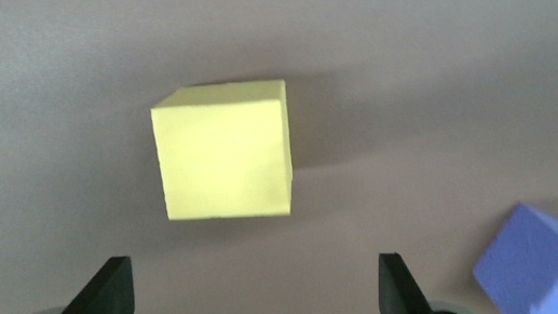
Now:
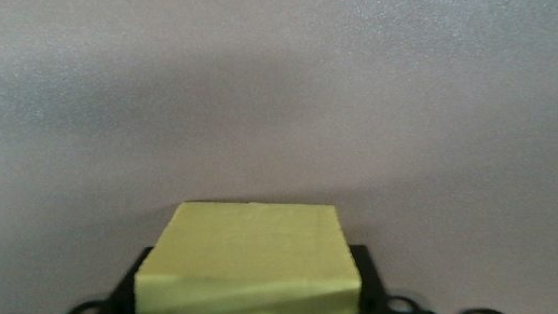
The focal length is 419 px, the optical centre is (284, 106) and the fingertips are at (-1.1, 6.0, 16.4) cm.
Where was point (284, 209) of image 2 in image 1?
[248, 83]
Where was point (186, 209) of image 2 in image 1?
[183, 89]
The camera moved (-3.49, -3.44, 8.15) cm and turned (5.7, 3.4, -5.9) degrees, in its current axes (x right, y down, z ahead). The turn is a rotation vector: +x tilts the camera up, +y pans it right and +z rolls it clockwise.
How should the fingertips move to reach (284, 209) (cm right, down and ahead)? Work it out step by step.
Same point in image 1: (248, 83)
Lens distortion: small
Without the rotation = (248, 83) rotated by (-5.7, -3.4, 5.9) degrees = (223, 120)
Parallax in y = 120 − 209 = -89 px
Pixels from centre = 120 − 106 = 14 px
Depth = (focal length × move down − pixels from centre × move ahead) / parallax = (419 × (-3.44) − 14 × 8.15) / (-89) = (-1441.36 − 114.1) / (-89) = -1555.46 / (-89) = 17.5 cm
Right of the camera = (x − centre x) × depth / focal length = (284 − 284) × 17.5 / 419 = 0.0 cm
Down from the camera = (y − centre y) × depth / focal length = (209 − 106) × 17.5 / 419 = 4.3 cm
From the fingertips = (right, down, depth) − fingertips = (0.0, 4.3, 17.5) − (-1.1, 6.0, 16.4) = (1.1, -1.7, 1.1) cm
Would closing now pinch that exact spot? maybe
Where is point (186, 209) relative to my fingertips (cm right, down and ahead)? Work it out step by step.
Same point in image 1: (183, 89)
Lens distortion: small
Without the rotation = (183, 89) rotated by (-5.7, -3.4, 5.9) degrees = (157, 119)
Parallax in y = 119 − 209 = -90 px
Pixels from centre = 119 − 106 = 13 px
Depth = (focal length × move down − pixels from centre × move ahead) / parallax = (419 × (-3.44) − 13 × 8.15) / (-90) = (-1441.36 − 105.95) / (-90) = -1547.31 / (-90) = 17.2 cm
Right of the camera = (x − centre x) × depth / focal length = (186 − 284) × 17.2 / 419 = -4.0 cm
Down from the camera = (y − centre y) × depth / focal length = (209 − 106) × 17.2 / 419 = 4.2 cm
From the fingertips = (right, down, depth) − fingertips = (-4.0, 4.2, 17.2) − (-1.1, 6.0, 16.4) = (-2.9, -1.8, 0.8) cm
Would closing now pinch that exact spot? maybe
